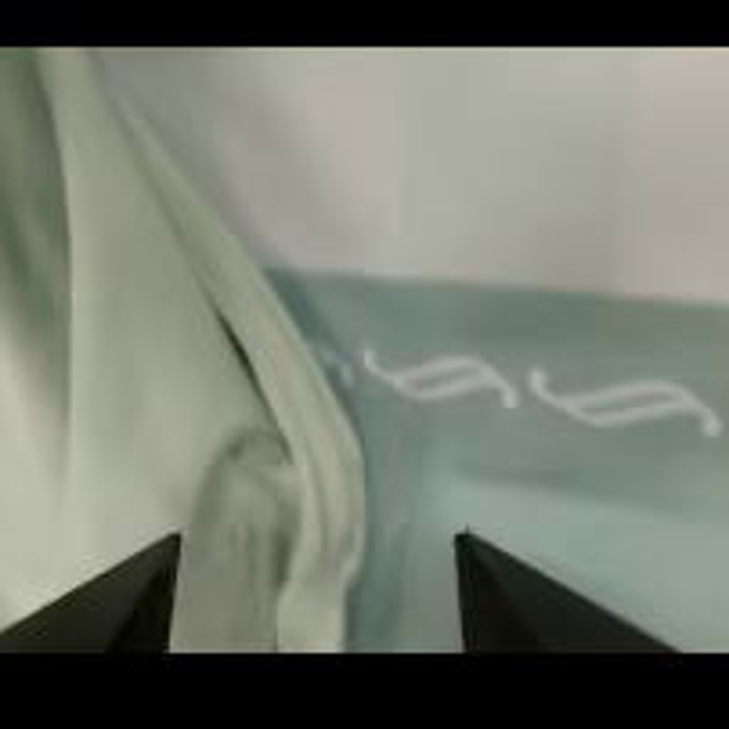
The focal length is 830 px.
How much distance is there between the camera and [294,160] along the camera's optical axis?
0.172 meters

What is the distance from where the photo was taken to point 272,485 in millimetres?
206

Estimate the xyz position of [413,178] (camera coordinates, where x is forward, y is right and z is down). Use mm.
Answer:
(162, 9, -36)

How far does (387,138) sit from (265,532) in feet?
0.344

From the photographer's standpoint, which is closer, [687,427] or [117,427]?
[687,427]

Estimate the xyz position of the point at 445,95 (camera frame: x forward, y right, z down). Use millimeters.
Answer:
(153, 15, -49)

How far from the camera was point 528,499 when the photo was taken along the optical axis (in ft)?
0.579

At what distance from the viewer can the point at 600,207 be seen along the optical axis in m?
0.149

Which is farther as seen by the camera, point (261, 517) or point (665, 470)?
point (261, 517)

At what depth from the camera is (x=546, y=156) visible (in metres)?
0.149

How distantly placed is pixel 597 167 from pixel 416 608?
0.368 ft

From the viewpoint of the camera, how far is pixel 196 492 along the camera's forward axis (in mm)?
211

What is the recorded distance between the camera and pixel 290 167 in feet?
0.566

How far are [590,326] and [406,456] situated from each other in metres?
0.052

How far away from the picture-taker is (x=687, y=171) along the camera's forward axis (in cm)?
14.0

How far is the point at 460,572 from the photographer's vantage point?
0.626 ft

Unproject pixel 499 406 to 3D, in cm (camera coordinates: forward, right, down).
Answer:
(17.2, 2.8, 0.9)

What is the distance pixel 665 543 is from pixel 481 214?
0.074 m

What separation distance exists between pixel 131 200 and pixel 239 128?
0.112ft

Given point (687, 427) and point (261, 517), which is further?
point (261, 517)
